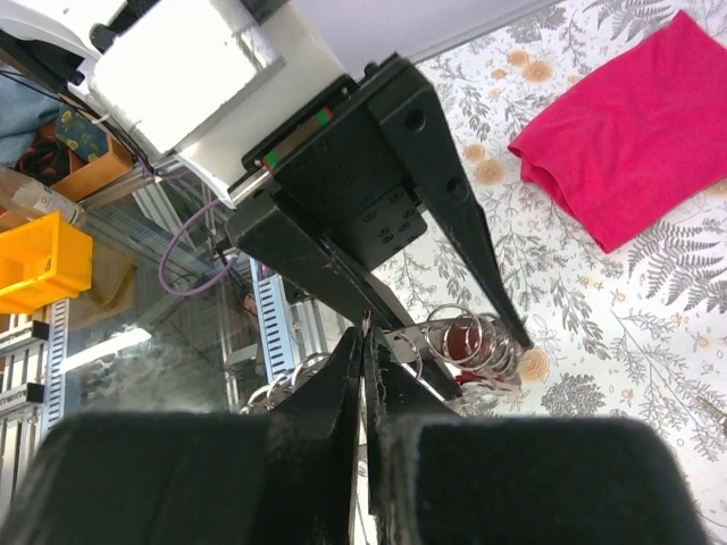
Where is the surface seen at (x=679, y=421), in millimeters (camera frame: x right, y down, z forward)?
(312, 144, 439)

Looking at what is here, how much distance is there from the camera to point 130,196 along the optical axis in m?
0.80

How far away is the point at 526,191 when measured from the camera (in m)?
0.58

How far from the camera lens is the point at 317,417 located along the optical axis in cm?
7.4

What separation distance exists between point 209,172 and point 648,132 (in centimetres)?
57.2

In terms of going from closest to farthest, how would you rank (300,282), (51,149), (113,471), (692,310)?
(113,471), (300,282), (692,310), (51,149)

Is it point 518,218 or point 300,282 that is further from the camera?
point 518,218

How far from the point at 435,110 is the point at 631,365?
44.2cm

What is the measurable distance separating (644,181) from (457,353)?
467mm

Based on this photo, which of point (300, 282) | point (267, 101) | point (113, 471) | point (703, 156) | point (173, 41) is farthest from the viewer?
point (703, 156)

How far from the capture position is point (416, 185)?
162 mm

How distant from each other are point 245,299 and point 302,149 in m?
0.52

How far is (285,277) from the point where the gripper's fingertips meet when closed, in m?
0.04

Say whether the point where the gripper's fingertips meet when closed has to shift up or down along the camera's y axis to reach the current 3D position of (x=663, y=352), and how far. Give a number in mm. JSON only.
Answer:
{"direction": "down", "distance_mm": 61}

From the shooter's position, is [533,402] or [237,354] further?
[237,354]

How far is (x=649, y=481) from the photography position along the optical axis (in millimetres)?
31

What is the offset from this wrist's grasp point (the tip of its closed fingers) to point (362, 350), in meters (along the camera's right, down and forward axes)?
(-0.001, 0.001, -0.032)

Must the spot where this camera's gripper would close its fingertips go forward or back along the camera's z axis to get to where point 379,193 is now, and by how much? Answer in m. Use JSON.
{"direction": "forward", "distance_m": 0.036}

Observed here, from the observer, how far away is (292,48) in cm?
13.8

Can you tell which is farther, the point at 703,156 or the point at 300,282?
the point at 703,156

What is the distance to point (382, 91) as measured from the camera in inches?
5.68

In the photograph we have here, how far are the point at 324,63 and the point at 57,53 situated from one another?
0.38 meters

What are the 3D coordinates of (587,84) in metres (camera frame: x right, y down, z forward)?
(0.298, -0.261, 0.595)

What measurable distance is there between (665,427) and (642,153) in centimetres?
31.5

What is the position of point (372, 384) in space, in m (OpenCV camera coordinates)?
(0.001, 0.022, 0.093)

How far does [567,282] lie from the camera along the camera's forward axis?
520 mm

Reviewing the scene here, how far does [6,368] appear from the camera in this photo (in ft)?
2.36
